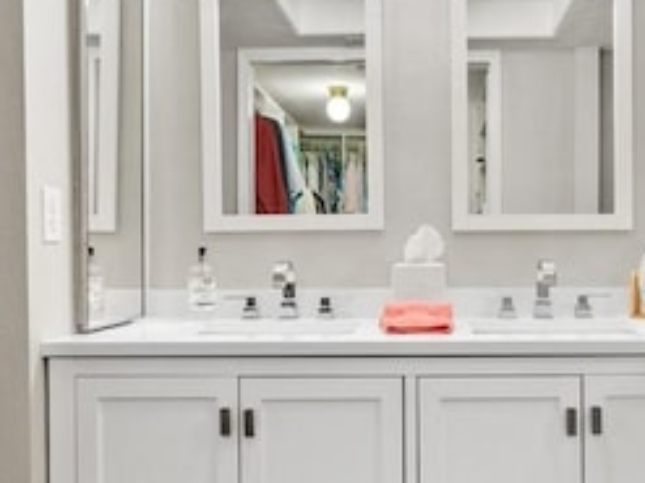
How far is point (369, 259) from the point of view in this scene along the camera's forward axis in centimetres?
291

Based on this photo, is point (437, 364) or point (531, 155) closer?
point (437, 364)

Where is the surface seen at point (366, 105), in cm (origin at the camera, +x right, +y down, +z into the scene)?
(14, -40, 288)

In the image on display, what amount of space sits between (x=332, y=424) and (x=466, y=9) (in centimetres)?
134

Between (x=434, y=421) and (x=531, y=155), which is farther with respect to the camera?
(x=531, y=155)

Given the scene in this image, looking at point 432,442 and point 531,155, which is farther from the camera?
point 531,155

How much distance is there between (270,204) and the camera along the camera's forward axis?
2927mm

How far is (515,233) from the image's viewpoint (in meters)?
2.85

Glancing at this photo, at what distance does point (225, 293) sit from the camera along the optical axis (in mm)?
2946

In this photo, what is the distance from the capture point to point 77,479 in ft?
7.28

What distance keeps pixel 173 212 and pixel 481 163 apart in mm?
929

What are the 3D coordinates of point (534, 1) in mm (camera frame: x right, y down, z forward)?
(627, -707, 2845)

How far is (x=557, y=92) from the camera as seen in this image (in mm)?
2812

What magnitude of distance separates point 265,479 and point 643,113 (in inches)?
60.8

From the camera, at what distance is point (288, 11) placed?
2921mm

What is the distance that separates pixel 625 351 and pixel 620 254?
774mm

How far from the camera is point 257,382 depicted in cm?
219

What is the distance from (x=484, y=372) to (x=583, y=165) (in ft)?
3.04

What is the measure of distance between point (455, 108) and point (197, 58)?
788 millimetres

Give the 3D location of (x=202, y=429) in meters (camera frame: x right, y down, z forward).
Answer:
(-0.26, 0.42, 2.20)

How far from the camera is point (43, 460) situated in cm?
221
